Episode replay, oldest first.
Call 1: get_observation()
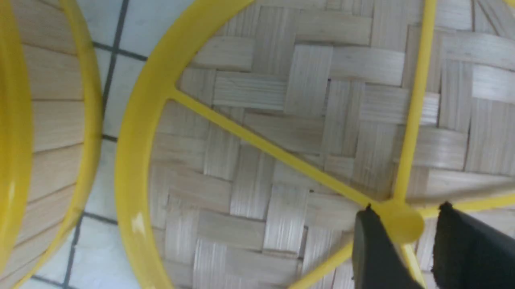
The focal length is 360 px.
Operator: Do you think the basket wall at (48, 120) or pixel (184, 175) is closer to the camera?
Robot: the basket wall at (48, 120)
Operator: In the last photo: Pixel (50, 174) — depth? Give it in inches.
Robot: 5.5 inches
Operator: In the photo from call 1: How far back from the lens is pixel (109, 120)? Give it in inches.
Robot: 7.1 inches
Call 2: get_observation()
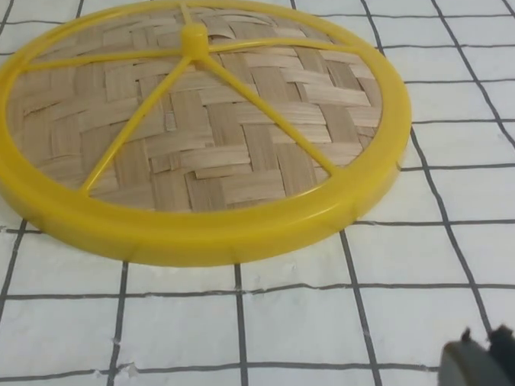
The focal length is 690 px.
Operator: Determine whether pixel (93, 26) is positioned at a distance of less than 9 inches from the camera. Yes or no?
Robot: no
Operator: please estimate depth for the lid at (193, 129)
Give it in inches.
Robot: 12.9 inches
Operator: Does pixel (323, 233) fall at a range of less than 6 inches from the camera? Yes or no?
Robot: no
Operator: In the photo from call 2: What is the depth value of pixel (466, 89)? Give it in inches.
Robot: 16.2 inches
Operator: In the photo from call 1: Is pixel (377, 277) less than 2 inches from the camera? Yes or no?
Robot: no
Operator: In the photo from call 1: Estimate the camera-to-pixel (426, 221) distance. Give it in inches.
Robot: 6.3 inches
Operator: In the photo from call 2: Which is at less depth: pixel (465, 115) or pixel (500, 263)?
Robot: pixel (500, 263)
